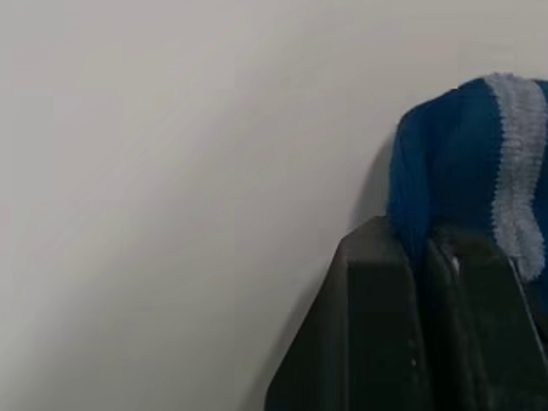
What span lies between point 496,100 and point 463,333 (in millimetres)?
51

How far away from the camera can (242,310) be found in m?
0.11

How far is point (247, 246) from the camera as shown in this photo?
115mm

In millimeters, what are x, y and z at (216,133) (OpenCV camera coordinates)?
(-10, -13, 128)

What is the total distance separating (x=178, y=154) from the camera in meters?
0.13

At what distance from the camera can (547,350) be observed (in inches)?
2.51

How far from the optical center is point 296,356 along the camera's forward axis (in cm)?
7.3

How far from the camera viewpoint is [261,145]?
12.5 cm

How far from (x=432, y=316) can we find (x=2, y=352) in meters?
0.07

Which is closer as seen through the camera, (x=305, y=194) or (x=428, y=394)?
(x=428, y=394)

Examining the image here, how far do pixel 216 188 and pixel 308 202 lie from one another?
1.7 cm

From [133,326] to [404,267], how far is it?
0.05 meters

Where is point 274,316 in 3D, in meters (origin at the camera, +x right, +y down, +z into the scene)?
(0.000, 0.017, 0.109)

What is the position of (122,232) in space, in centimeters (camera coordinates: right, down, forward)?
(-2.5, 0.4, 12.0)

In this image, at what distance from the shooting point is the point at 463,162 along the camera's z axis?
0.329 ft

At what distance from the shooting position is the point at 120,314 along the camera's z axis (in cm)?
11.3

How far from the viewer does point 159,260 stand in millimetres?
117

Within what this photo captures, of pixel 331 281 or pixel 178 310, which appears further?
pixel 178 310

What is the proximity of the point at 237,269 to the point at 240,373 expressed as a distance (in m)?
0.02
